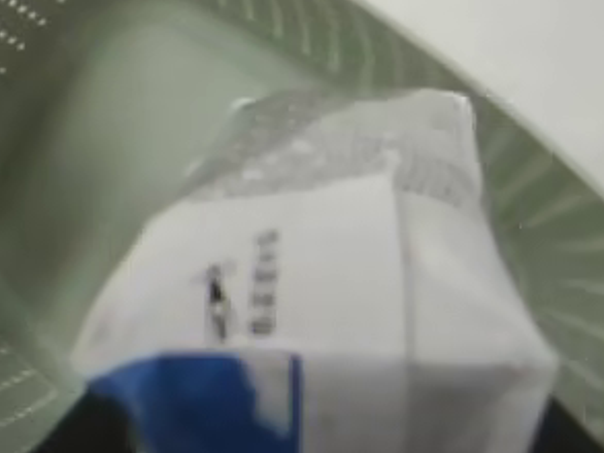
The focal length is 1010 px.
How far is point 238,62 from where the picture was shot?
35.2 centimetres

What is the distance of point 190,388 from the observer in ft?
0.265

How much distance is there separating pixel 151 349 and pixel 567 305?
257mm

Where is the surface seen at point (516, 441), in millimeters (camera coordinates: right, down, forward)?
(18, 19, 88)

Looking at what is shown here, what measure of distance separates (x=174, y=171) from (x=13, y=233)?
0.061 meters

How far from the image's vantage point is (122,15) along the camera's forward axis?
358 millimetres

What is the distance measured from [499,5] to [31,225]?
180mm

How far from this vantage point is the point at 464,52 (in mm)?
342

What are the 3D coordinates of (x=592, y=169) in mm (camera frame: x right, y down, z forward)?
(97, -19, 334)

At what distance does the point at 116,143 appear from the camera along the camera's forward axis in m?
0.355

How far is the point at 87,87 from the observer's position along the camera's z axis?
0.358 metres

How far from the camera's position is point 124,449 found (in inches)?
3.53

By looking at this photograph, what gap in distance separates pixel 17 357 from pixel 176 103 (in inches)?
4.05

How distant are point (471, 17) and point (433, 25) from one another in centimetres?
1.3

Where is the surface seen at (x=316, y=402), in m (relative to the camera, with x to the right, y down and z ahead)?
(0.001, 0.014, 0.079)

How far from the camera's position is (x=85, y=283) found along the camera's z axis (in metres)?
0.353

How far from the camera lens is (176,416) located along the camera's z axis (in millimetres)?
81
